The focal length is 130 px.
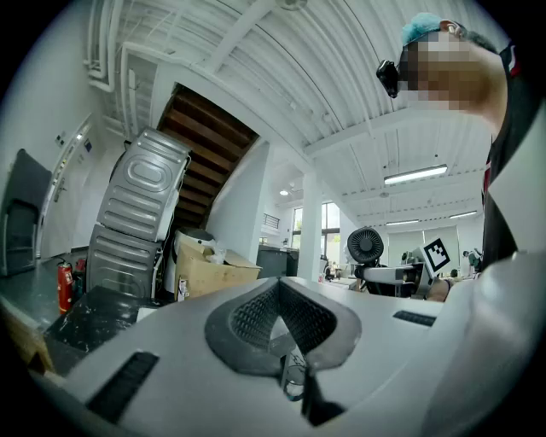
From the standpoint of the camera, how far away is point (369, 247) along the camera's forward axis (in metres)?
0.240

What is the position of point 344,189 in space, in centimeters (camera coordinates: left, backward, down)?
(-172.0, -296.0, -67.5)

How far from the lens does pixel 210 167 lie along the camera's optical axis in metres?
1.888

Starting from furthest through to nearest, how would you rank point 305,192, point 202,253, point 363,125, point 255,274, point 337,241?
1. point 337,241
2. point 305,192
3. point 363,125
4. point 202,253
5. point 255,274

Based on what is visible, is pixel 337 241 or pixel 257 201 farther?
pixel 337 241

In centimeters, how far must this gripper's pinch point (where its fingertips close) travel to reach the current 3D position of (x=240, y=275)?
90.4

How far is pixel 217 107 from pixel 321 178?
1937mm

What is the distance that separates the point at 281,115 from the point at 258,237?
1.602m

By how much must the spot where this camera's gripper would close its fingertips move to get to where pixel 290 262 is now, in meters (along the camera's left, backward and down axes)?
(-0.222, -1.761, 0.648)

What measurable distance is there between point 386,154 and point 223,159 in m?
2.711

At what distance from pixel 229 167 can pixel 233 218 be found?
858mm

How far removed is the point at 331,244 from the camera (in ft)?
16.866

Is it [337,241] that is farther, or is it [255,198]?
[337,241]

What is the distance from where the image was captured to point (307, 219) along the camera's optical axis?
190.9 cm

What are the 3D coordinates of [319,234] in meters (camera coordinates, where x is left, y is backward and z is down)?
(-0.654, -1.838, 0.271)

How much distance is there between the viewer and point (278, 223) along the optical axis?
525.3 cm

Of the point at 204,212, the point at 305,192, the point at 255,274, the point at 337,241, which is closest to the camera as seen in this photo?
the point at 255,274

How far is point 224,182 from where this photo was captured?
2.063 meters

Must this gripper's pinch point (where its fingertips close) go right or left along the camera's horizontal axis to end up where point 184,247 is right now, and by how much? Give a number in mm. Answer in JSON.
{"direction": "left", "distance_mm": 730}

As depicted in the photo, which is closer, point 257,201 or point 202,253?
point 202,253

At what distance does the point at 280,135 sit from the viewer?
1.492 metres

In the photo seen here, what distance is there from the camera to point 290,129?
5.367ft

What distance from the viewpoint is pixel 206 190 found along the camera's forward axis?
2069 millimetres

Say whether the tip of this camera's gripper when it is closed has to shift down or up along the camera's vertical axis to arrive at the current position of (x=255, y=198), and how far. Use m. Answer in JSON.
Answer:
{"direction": "up", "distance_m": 0.256}

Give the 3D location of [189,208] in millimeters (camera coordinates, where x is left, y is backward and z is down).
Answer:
(1646, -2218, -142)

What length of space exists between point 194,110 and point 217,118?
12.71 inches

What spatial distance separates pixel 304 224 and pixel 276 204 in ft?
11.372
